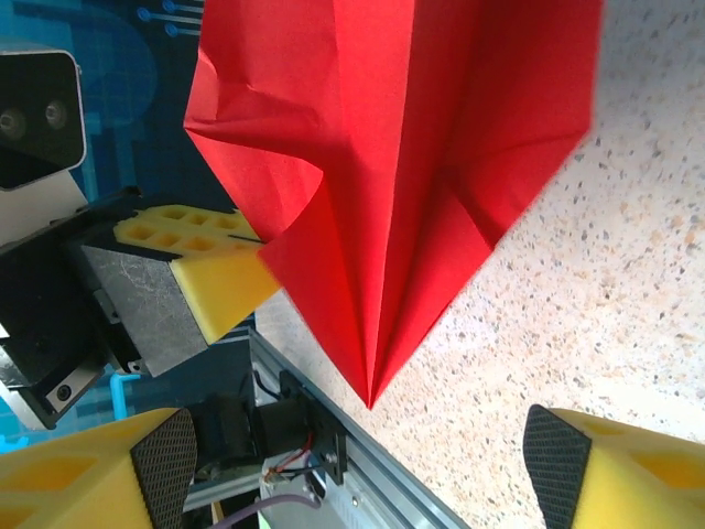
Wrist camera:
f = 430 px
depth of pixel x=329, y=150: 12.9 cm
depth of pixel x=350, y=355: 14.2 cm
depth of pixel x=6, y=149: 14.0 cm
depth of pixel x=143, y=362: 17.1 cm
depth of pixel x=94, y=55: 66.2 cm
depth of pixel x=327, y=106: 12.7 cm
